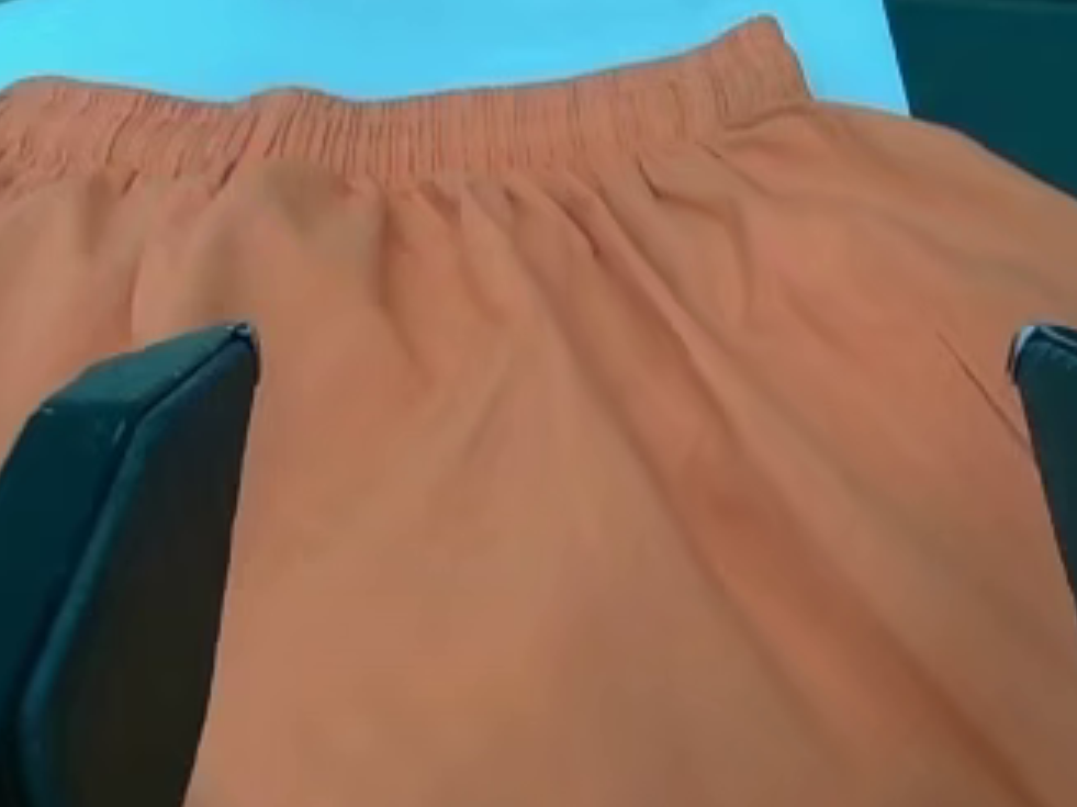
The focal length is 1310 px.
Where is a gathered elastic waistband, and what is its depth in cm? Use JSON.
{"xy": [729, 83], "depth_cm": 31.3}
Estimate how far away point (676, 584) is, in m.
0.222
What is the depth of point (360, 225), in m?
0.301
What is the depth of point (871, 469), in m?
0.237
